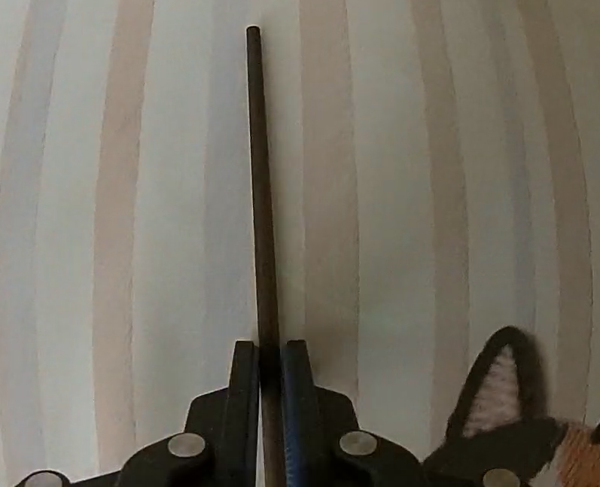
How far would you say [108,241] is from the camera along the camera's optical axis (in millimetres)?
115

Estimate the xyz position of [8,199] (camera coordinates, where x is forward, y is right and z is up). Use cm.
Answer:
(11.6, -8.5, 1.3)

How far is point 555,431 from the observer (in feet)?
0.394

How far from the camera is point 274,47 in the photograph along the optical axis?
0.403 ft

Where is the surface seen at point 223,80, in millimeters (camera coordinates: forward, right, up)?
(121, -21, 45)

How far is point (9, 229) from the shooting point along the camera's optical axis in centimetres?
11.5

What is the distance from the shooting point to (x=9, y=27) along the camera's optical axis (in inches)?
4.79

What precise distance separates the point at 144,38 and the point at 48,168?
48mm

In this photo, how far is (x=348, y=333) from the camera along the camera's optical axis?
0.121 m

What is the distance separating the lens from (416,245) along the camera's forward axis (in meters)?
0.122

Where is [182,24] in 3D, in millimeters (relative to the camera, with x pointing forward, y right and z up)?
(122, -34, 64)

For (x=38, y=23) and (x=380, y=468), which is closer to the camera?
(x=380, y=468)

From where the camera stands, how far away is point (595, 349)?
0.398 feet

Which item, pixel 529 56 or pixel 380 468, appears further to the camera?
pixel 529 56

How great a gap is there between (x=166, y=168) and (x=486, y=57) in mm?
100

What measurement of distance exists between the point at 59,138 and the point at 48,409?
77 millimetres

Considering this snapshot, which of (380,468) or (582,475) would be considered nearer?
(380,468)

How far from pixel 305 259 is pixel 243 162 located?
0.099ft

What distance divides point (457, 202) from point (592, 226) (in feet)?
0.157

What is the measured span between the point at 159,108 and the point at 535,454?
15.2 centimetres

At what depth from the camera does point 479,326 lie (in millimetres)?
121
